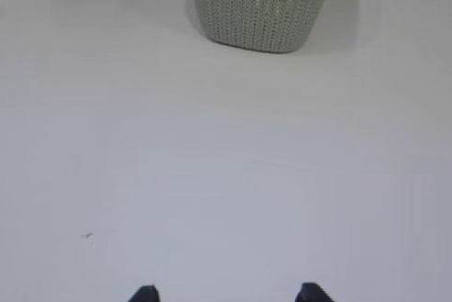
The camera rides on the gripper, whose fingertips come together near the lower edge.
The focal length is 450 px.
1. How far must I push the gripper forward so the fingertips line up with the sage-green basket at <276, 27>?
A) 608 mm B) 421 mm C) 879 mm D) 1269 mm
B) 421 mm
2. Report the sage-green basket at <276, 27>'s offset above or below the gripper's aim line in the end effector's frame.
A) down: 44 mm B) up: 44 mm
B) up: 44 mm
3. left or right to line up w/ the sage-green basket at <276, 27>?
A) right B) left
A) right
